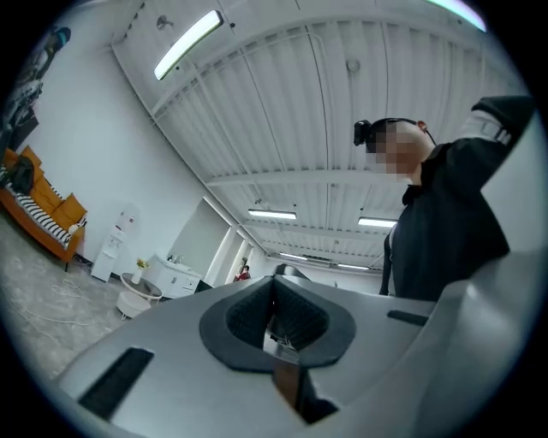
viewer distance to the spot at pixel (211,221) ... 141.2 inches
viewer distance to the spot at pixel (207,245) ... 137.2 inches
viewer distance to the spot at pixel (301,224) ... 142.1 inches
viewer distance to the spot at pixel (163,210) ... 87.1 inches
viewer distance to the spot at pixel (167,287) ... 72.8 inches
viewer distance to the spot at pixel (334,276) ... 196.8 inches
